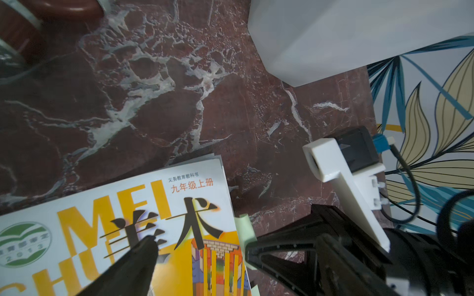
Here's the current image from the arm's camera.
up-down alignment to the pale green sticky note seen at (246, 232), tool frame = down: 5 centimetres
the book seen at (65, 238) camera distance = 13 centimetres
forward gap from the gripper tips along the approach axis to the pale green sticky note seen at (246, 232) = 5 centimetres
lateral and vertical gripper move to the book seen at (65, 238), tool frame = left: 13 centimetres, then down: 3 centimetres
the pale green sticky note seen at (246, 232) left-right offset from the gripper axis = right: 1 centimetre
